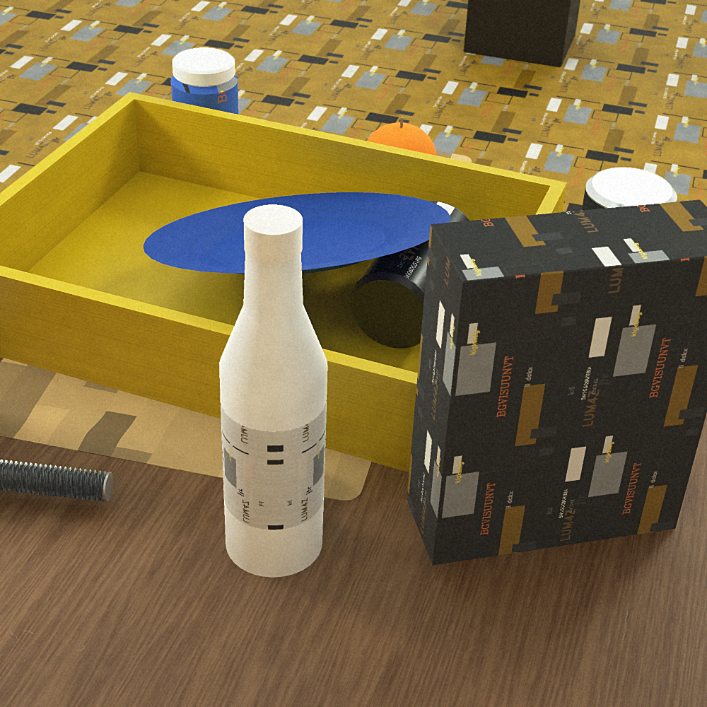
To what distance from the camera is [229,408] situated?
0.67 metres

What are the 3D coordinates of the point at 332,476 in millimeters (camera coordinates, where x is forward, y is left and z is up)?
(811, 14, -81)

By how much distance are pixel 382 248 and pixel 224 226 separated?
16.4cm

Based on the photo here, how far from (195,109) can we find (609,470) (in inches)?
20.90

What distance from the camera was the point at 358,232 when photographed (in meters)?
0.95

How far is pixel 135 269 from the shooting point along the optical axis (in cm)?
99.9

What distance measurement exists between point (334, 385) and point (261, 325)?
16.2 centimetres

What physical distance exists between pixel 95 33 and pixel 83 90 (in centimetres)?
34.0

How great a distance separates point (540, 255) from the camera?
25.56 inches

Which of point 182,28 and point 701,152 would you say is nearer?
point 701,152

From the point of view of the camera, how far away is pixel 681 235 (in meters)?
0.67

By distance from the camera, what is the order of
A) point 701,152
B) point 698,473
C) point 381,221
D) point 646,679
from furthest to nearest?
1. point 701,152
2. point 381,221
3. point 698,473
4. point 646,679

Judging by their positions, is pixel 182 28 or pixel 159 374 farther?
pixel 182 28

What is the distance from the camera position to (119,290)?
973 millimetres

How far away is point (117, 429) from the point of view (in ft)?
2.76

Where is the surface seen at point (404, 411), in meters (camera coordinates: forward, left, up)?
(0.790, -0.033, -0.038)

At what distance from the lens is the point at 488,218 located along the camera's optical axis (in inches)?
40.36
